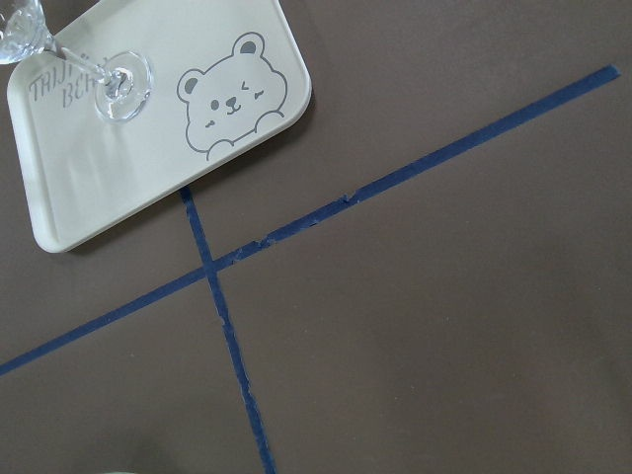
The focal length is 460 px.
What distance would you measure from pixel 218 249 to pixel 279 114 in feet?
0.40

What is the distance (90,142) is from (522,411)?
0.44 m

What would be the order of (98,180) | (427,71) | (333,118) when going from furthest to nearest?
(98,180), (333,118), (427,71)

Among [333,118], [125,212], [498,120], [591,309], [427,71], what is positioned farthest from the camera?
[125,212]

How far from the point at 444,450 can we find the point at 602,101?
0.815ft

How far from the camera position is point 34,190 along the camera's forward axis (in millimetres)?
458

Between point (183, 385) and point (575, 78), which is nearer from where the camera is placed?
point (575, 78)

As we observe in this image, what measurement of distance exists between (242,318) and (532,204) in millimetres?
228

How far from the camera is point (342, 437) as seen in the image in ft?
1.06

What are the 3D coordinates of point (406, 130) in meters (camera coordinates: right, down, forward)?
(0.066, -0.077, 0.336)

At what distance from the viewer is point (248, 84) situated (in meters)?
0.39

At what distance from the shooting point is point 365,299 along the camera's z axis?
331 mm

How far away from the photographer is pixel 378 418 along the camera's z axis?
0.32 m

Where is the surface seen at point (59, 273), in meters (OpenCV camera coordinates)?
(-0.250, 0.036, 0.443)

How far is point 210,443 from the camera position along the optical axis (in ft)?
1.18

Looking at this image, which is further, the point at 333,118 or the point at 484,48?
the point at 333,118

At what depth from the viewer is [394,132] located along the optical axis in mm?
339

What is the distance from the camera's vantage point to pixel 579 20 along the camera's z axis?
30.3 centimetres

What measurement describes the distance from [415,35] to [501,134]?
0.335 feet

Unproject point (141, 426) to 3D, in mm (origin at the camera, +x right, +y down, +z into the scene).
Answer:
(-149, 161, 386)

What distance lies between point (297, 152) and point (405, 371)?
18.5cm

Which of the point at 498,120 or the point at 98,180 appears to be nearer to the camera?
the point at 498,120

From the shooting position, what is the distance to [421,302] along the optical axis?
1.039ft
